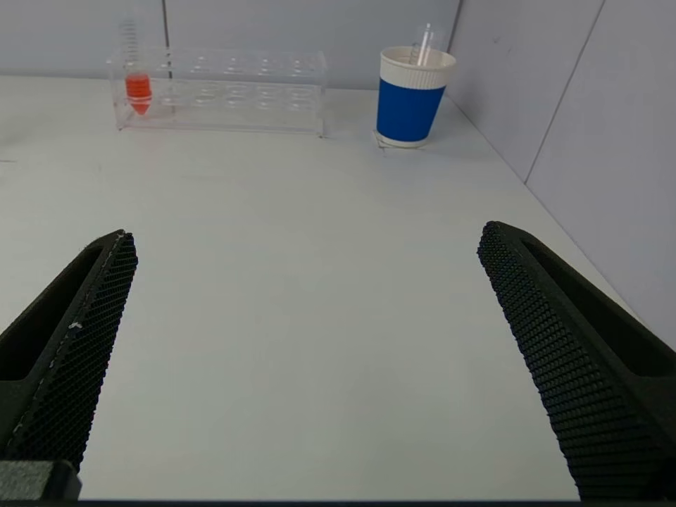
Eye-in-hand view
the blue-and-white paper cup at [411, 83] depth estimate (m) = 0.458
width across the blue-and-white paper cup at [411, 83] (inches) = 2.5
